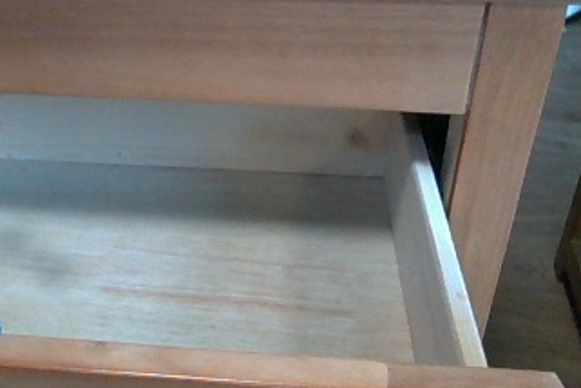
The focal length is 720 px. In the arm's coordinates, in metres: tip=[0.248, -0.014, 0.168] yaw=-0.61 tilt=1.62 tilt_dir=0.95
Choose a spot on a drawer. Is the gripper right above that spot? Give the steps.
Drawer: at (243, 378)
Spot straight below the gripper: below the image
Gap right in the image ≈ -0.002 m
Gap up in the image ≈ 0.090 m
Image right, in the arm's axes = (cos(yaw), sin(yaw)) = (cos(-0.61), sin(-0.61)) = (0.820, -0.573)
Image up, in the arm's axes = (-sin(yaw), cos(yaw)) = (0.573, 0.820)
Move = gap right × image right + gap up × image up = -0.002 × (0.820, -0.573) + 0.090 × (0.573, 0.820) = (0.050, 0.075) m
Goal = tip + move = (0.248, -0.014) + (0.050, 0.075) = (0.298, 0.061) m
Length of the move = √(0.050² + 0.075²) = 0.090 m
Lined up (within 0.02 m)? 0.090 ≥ 0.02, so no
